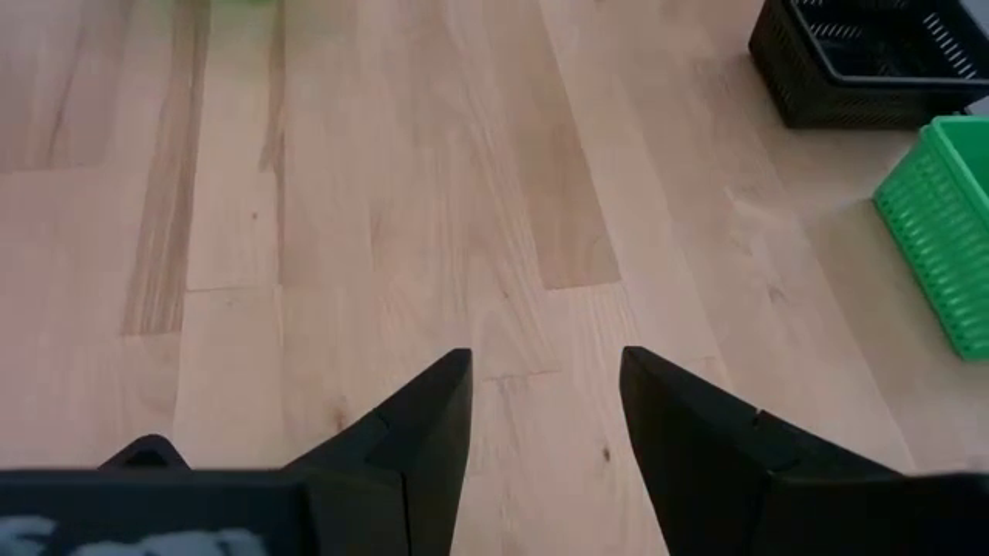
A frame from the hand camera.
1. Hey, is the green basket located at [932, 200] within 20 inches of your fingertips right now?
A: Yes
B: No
A: Yes
